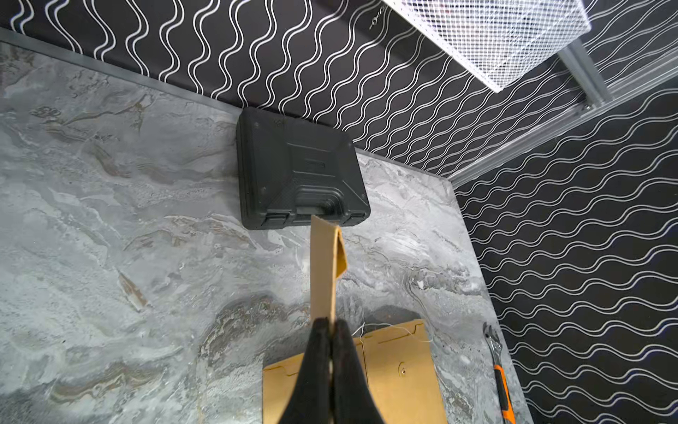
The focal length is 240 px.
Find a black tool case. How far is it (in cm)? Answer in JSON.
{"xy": [297, 161], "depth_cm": 39.9}
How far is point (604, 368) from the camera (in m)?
0.514
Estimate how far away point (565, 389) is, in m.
0.558
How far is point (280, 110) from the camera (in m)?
0.503
